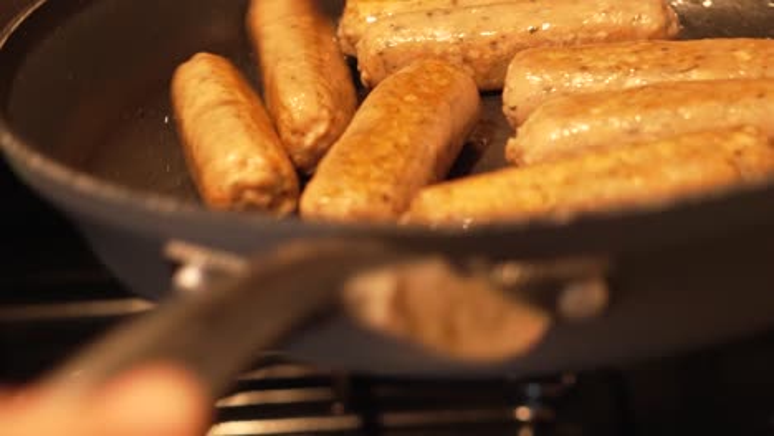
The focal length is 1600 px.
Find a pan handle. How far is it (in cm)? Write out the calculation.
Location: (229, 317)
Edges: (57, 383), (397, 251)
Span in the image = √((397 - 57)² + (383 - 251)²) = 365 px
True span ≈ 9.5 cm
Distance = focal length · true span / span in the image = 1600 · 9.5 / 365 = 41.6 cm
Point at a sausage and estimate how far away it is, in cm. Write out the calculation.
Location: (394, 146)
Edges: (310, 218), (467, 75)
Span in the image = √((467 - 310)² + (218 - 75)²) = 212 px
True span ≈ 7.9 cm
Distance = focal length · true span / span in the image = 1600 · 7.9 / 212 = 59.6 cm
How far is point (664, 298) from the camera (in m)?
0.501
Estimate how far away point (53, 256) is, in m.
0.693
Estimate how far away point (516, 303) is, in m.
0.470
